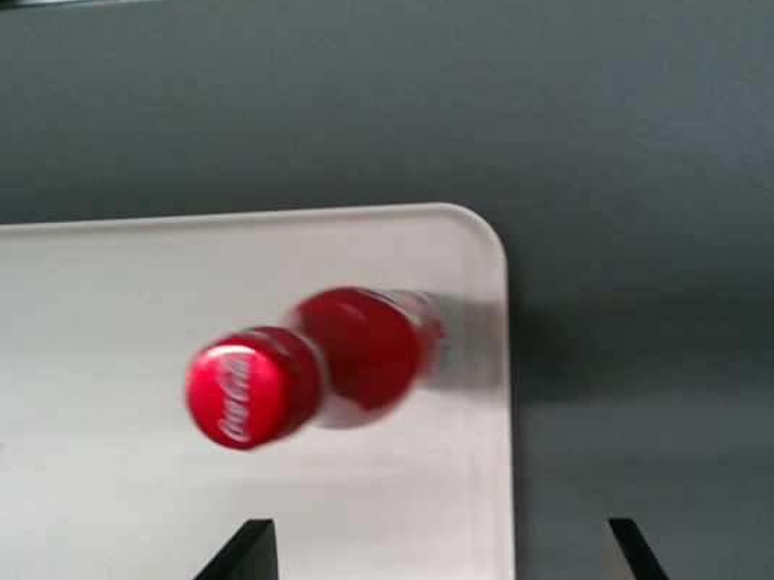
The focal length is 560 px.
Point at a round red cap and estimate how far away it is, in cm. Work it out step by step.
Pixel: (255, 382)
Edge pixels: (193, 417), (318, 354)
Size in pixels = √((318 − 193)² + (417 − 354)²) = 140 px
Actual size ≈ 3.2 cm
Distance = focal length × actual size / size in pixels = 560 × 3.2 / 140 = 12.8 cm
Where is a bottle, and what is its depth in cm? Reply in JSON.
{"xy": [349, 352], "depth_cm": 16.6}
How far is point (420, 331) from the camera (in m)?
0.210
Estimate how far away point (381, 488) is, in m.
0.311
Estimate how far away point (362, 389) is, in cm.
17.0
